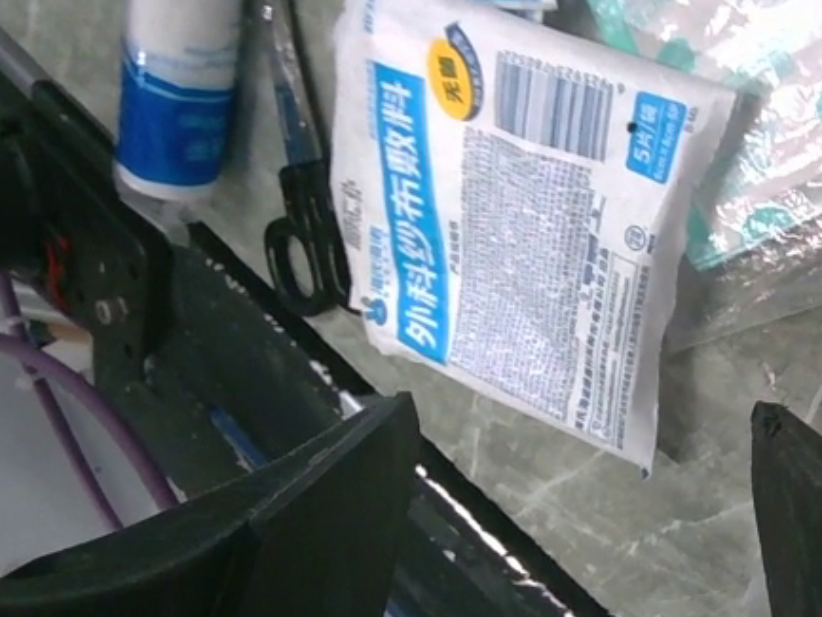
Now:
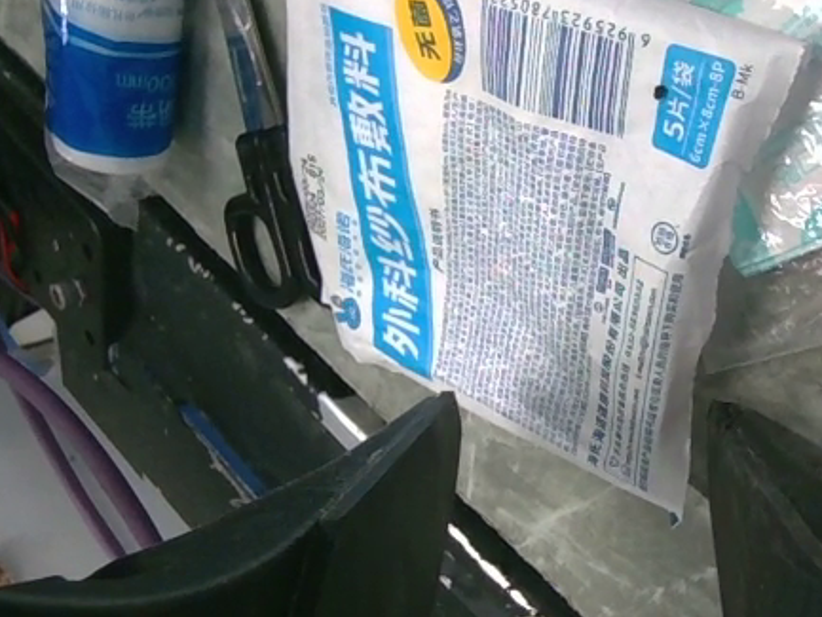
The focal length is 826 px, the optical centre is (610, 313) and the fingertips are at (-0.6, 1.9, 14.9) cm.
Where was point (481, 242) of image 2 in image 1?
[490, 247]
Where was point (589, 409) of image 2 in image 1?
[576, 382]
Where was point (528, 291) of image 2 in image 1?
[529, 286]
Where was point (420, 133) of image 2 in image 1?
[444, 161]
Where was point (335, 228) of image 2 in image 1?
[368, 240]
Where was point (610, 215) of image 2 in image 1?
[594, 222]
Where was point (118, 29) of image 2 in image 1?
[185, 78]
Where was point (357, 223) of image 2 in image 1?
[388, 235]
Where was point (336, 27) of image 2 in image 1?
[378, 77]
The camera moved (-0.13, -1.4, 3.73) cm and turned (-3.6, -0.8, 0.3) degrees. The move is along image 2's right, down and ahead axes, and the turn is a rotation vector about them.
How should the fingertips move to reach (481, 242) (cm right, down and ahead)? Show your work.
Same point in image 1: (490, 247)
Lens distortion: small
With the camera's turn undone = (490, 247) rotated by (3.6, 0.8, -0.3) degrees = (500, 195)
Shift in y = 195 - 242 = -47 px
Pixels from centre = 195 - 313 = -118 px
Depth = (focal length × move down - pixels from centre × move ahead) / shift = (826 × (-1.4) - (-118) × 3.73) / (-47) = (-1156.4 - (-440.14)) / (-47) = -716.26 / (-47) = 15.2 cm
Right of the camera = (x - centre x) × depth / focal length = (481 - 610) × 15.2 / 826 = -2.4 cm
Down from the camera = (y - centre y) × depth / focal length = (242 - 313) × 15.2 / 826 = -1.3 cm
Offset = (right, down, depth) - fingertips = (-2.4, -1.3, 15.2) - (-0.6, 1.9, 14.9) = (-1.8, -3.2, 0.3) cm
If I closed now, would that point be between the fingertips? no
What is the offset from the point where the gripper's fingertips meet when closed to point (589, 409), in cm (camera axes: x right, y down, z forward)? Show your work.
Same point in image 1: (576, 382)
Lens distortion: small
With the camera's turn undone = (576, 382) rotated by (3.6, 0.8, -0.3) degrees = (588, 330)
Shift in y = 330 - 409 = -79 px
Pixels from centre = 330 - 313 = 17 px
Depth = (focal length × move down - pixels from centre × move ahead) / shift = (826 × (-1.4) - 17 × 3.73) / (-79) = (-1156.4 - 63.41) / (-79) = -1219.81 / (-79) = 15.4 cm
Right of the camera = (x - centre x) × depth / focal length = (589 - 610) × 15.4 / 826 = -0.4 cm
Down from the camera = (y - centre y) × depth / focal length = (409 - 313) × 15.4 / 826 = 1.8 cm
Offset = (right, down, depth) - fingertips = (-0.4, 1.8, 15.4) - (-0.6, 1.9, 14.9) = (0.2, -0.1, 0.5) cm
If I closed now, would that point be between the fingertips? yes
